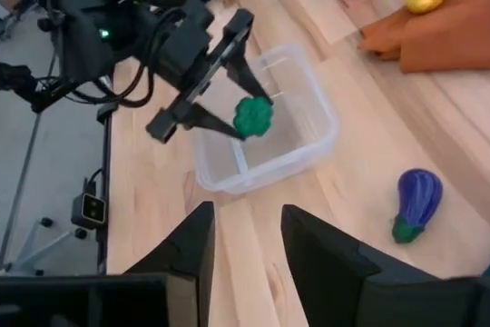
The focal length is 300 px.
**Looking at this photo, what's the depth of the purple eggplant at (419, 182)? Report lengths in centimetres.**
27.5 centimetres.

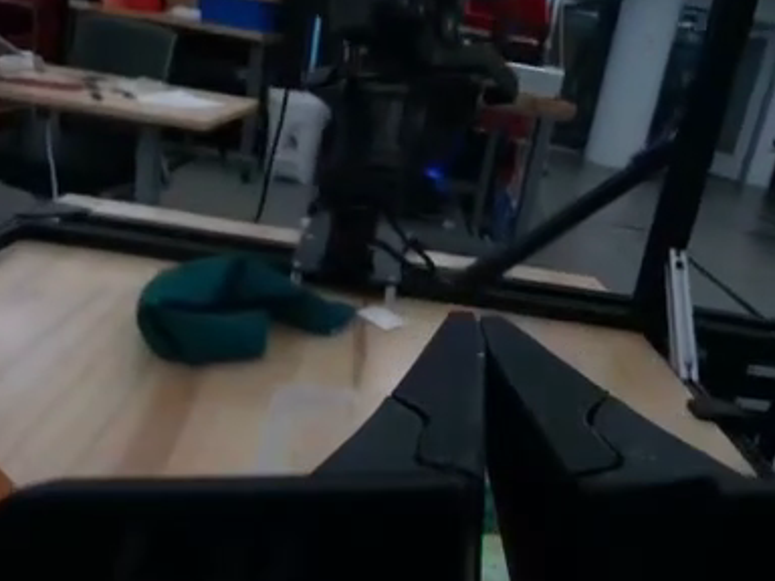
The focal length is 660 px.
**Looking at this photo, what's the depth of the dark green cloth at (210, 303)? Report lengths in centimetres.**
57.2 centimetres.

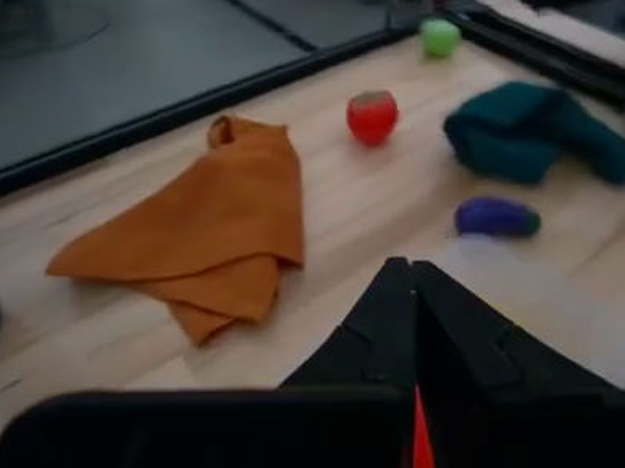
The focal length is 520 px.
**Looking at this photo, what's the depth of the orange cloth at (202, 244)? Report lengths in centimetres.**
41.8 centimetres.

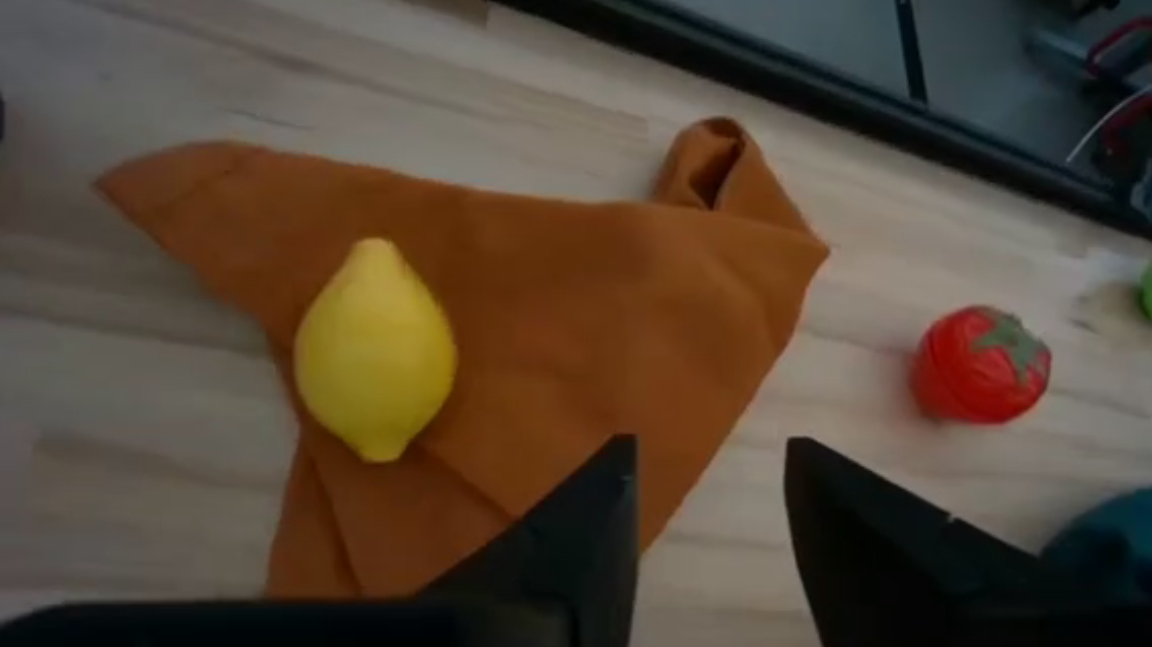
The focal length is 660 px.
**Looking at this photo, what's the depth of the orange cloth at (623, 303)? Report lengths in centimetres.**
21.2 centimetres.

